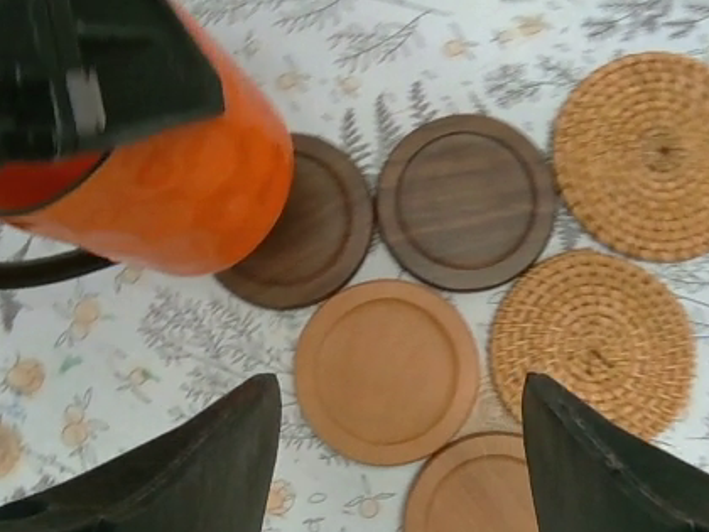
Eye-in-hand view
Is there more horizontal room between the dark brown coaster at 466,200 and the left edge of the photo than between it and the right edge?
yes
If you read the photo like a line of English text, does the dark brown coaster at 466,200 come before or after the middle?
after
